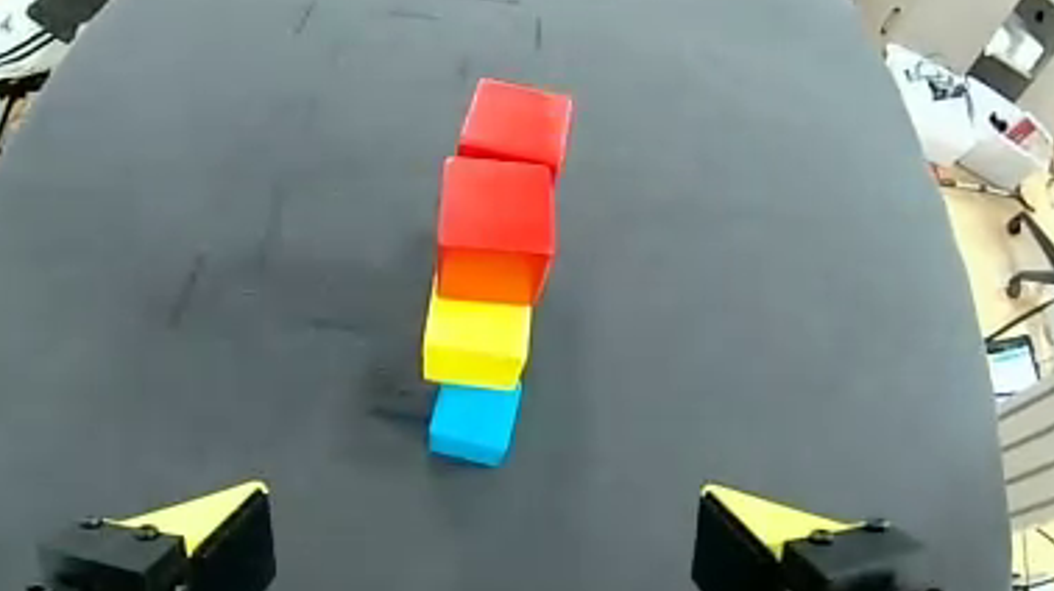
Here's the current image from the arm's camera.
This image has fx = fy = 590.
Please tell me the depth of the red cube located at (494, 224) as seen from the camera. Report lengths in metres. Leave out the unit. 0.159
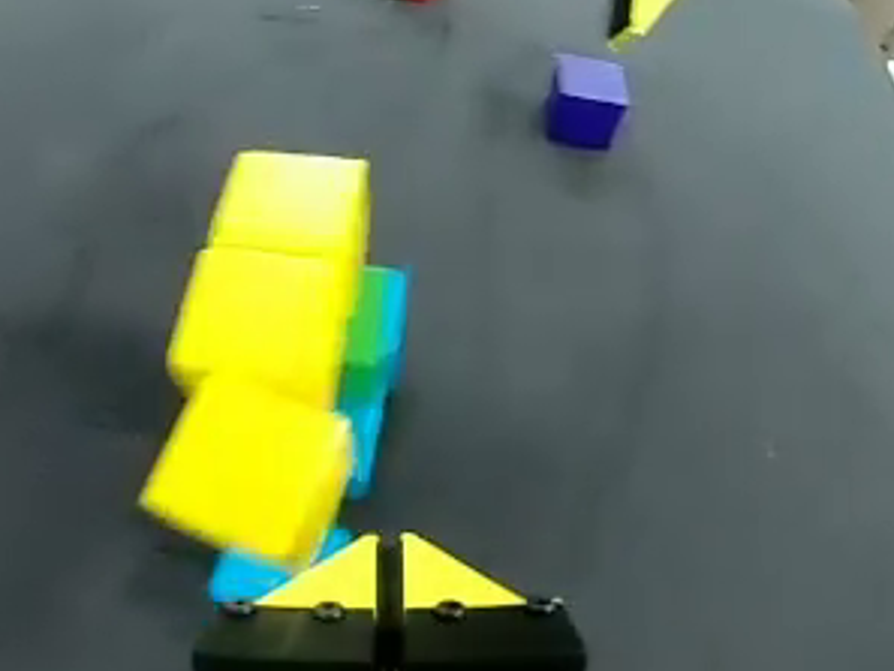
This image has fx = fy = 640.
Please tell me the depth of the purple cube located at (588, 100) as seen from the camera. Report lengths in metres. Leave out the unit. 0.260
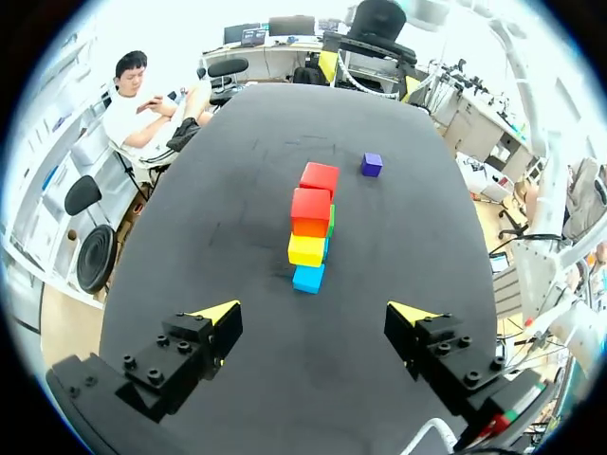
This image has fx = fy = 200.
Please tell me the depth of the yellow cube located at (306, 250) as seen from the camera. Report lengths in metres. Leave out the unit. 0.172
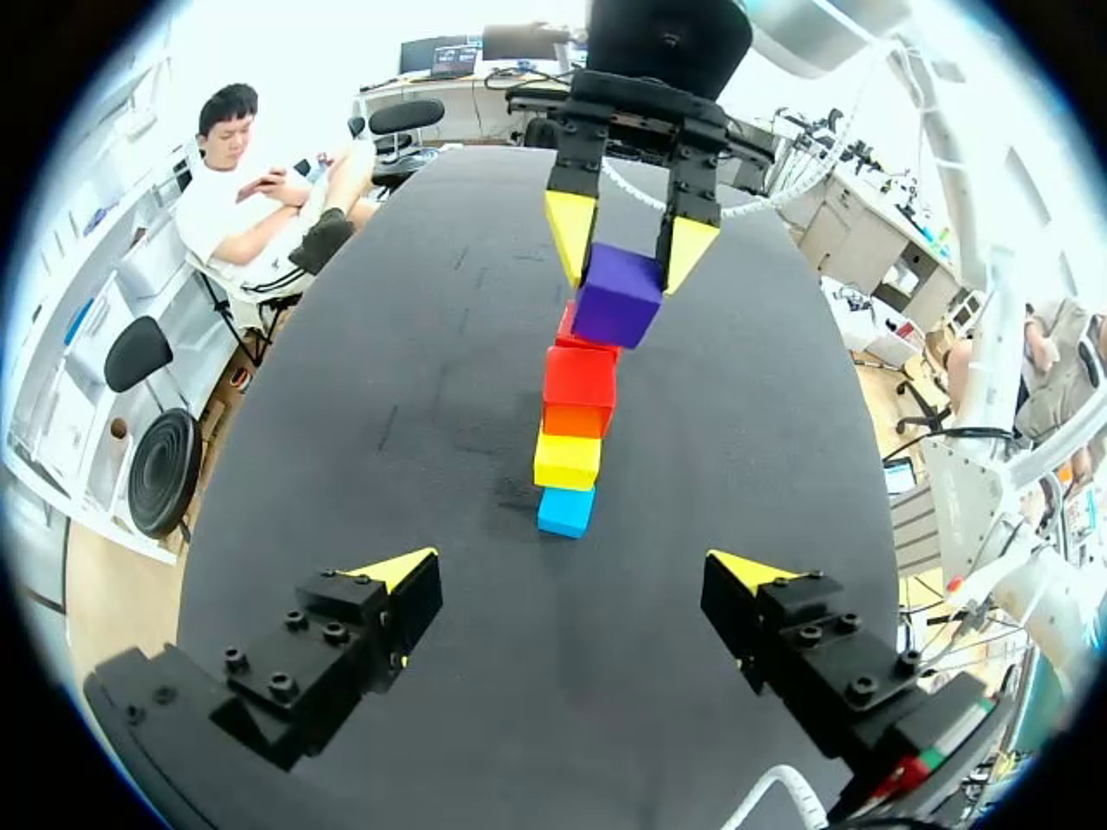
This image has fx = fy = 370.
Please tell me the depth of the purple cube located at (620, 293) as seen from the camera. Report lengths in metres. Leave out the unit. 0.136
